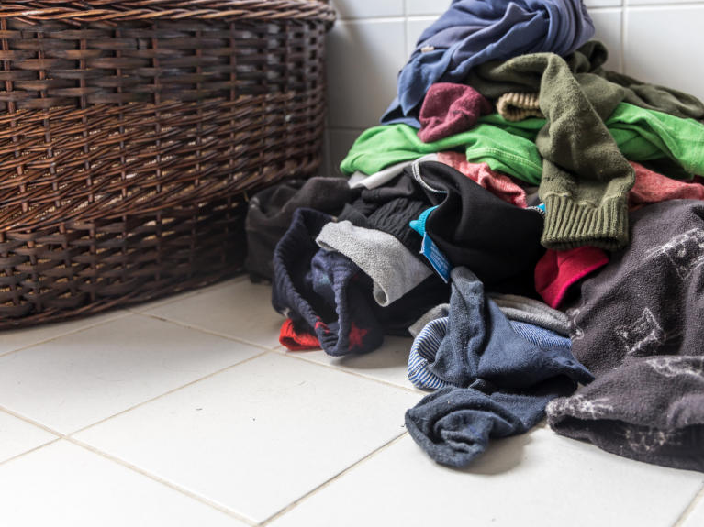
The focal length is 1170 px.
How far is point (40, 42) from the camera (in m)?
1.371
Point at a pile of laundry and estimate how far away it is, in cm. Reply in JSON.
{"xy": [549, 246], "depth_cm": 132.2}
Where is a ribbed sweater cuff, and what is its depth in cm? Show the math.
Pixel: (585, 224)
Edge pixels: (544, 224), (627, 224)
Span in the image = 627 − 544 = 83 px
True span ≈ 9.3 cm
Depth = focal length × true span / span in the image = 1170 × 9.3 / 83 = 131.1 cm
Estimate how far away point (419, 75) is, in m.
1.520
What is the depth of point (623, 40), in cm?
155.2
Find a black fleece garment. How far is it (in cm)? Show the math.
Pixel: (481, 229)
Edge pixels: (413, 164), (535, 291)
Span in the image = √((535 − 413)² + (291 − 164)²) = 176 px
True span ≈ 20.6 cm
Depth = focal length × true span / span in the image = 1170 × 20.6 / 176 = 136.9 cm
